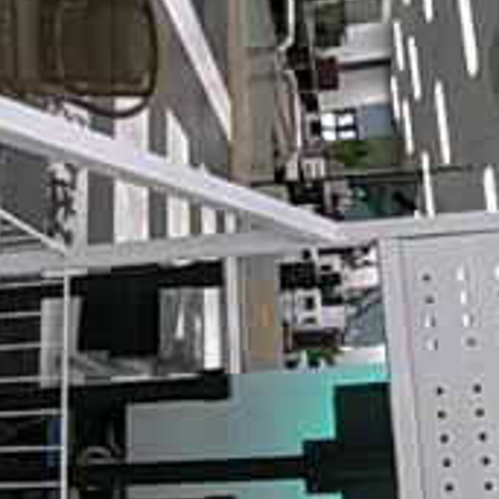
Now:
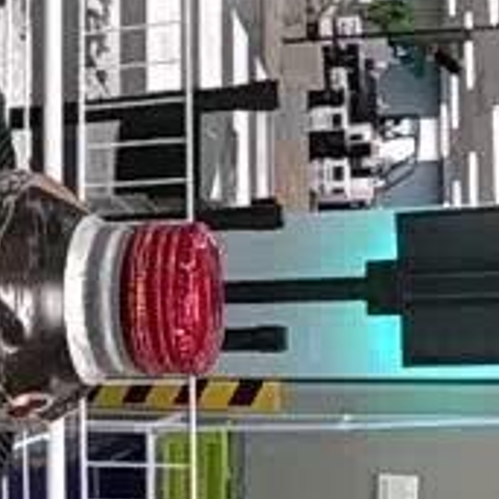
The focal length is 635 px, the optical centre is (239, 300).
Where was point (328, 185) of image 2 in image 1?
[300, 315]
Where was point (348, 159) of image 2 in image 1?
[319, 288]
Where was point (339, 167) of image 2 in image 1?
[311, 297]
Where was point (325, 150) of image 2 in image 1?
[296, 281]
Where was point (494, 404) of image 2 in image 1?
out of view
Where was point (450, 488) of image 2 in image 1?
out of view
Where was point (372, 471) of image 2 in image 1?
out of view
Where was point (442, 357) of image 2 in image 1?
out of view
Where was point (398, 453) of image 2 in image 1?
out of view
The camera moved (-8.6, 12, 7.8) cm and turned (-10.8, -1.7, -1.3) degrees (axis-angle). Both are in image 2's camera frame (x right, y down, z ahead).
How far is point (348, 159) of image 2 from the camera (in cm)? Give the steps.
Match in image 1: (319, 288)
Lens distortion: small
With the camera's turn undone = (319, 288) rotated by (10.8, 1.7, 1.3) degrees = (342, 168)
Disparity in y = 168 - 159 = 9 px, too small to triangulate
Estimated depth ≈ 824.4 cm
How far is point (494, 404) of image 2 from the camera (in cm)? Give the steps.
Match in image 1: out of view, so can't triangulate
Estimated depth ≈ 186.9 cm
